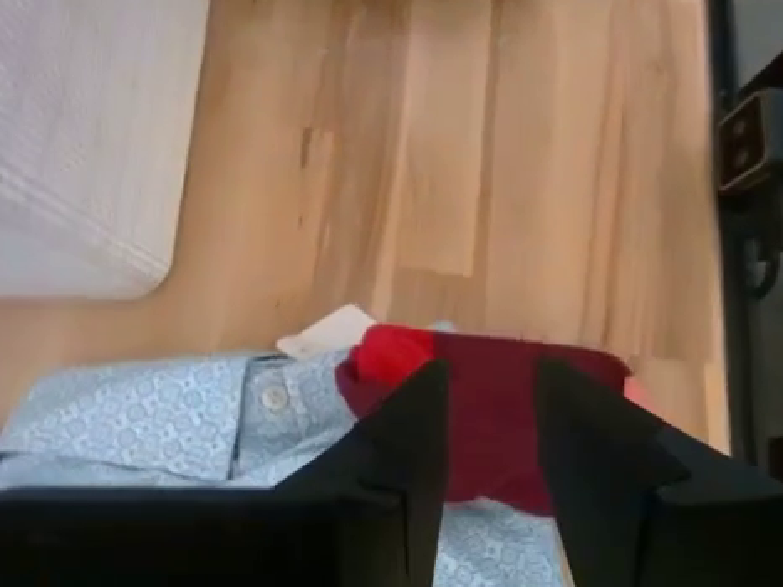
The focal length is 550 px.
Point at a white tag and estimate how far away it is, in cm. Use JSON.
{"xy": [332, 334], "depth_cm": 27.9}
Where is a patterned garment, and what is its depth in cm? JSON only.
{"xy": [136, 425], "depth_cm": 22.6}
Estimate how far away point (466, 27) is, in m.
0.34
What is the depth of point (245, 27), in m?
0.34
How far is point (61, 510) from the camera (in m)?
0.03
